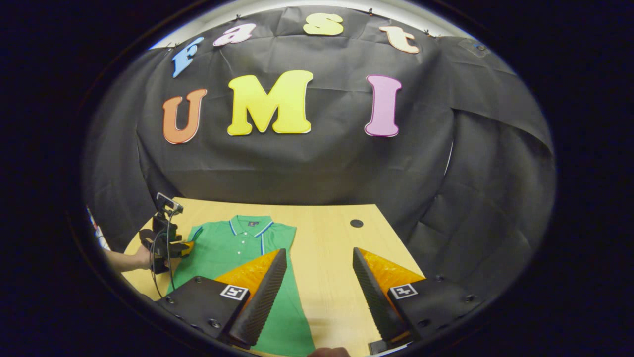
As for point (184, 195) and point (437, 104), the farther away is point (184, 195).
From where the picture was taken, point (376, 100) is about 52.6 centimeters away.
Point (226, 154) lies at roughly 59.0 centimeters from the camera.
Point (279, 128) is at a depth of 56.9 centimeters.
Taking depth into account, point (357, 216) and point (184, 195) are 91.7 centimeters apart.
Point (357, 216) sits 64.1 centimeters from the camera.
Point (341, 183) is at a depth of 68.4 centimeters.
